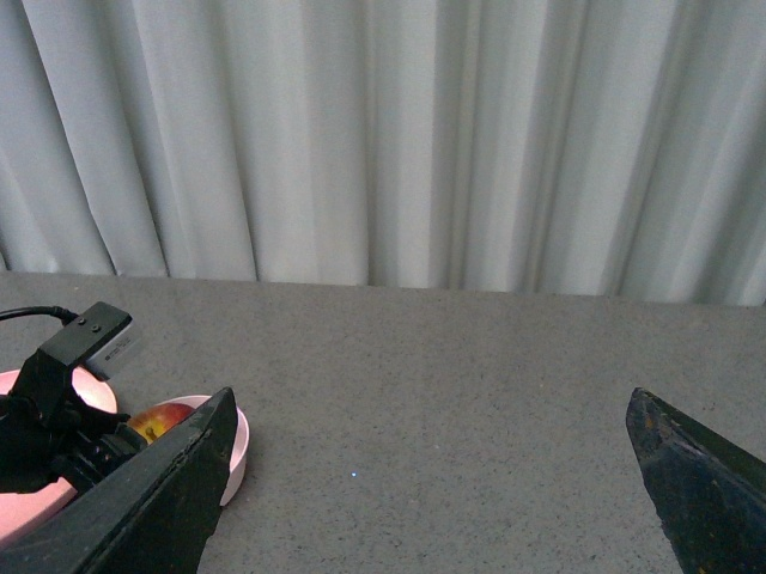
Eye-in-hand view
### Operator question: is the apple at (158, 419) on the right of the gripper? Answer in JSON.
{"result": false}

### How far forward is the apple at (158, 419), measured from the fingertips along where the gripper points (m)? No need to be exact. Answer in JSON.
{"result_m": 0.23}

